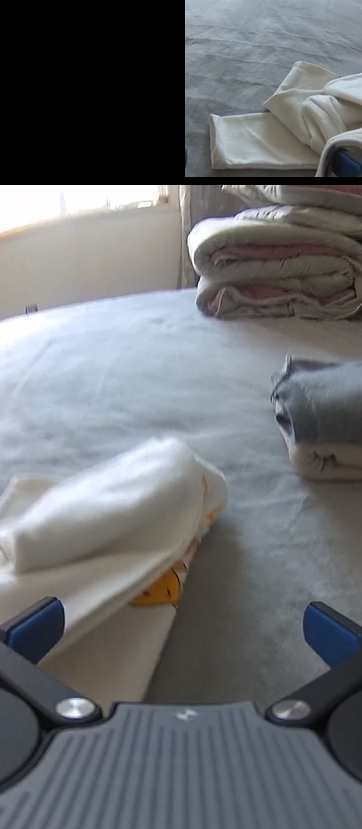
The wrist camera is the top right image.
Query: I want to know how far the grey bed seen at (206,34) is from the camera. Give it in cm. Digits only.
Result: 47.0
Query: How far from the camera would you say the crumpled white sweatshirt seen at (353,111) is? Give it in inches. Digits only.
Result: 10.8
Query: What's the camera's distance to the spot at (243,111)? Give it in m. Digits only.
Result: 0.321
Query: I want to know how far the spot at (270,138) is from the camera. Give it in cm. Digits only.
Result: 28.7
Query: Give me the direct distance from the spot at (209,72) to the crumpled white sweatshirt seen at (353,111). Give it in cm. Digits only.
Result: 24.9
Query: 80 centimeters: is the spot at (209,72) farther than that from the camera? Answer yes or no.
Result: No.
